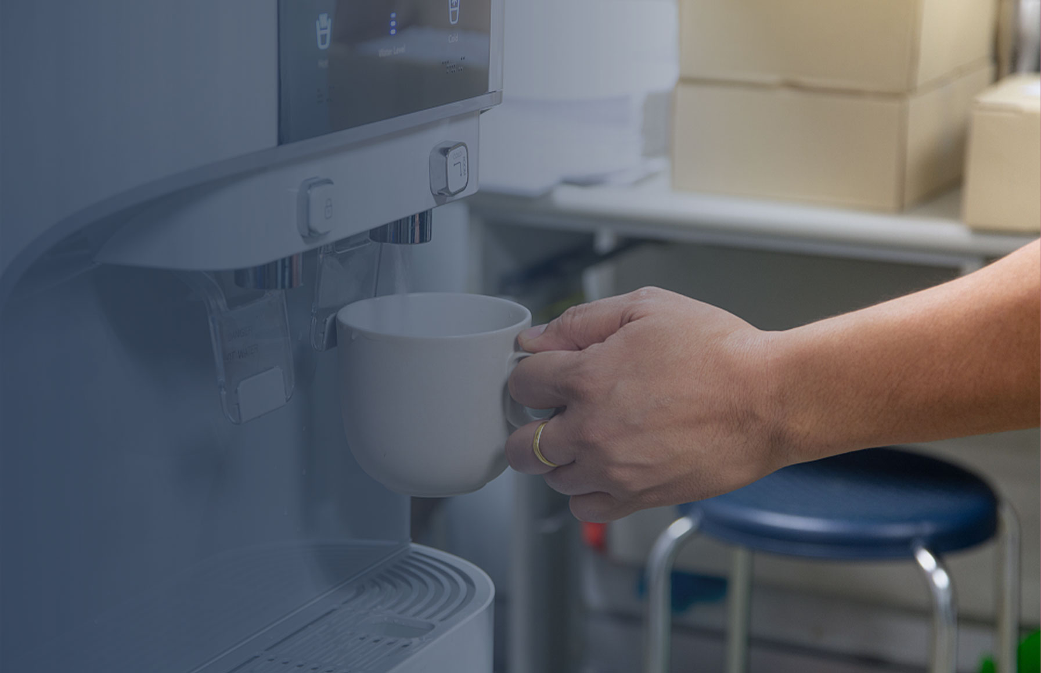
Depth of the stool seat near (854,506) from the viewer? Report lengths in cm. 154 cm
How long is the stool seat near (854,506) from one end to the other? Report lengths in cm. 28 cm
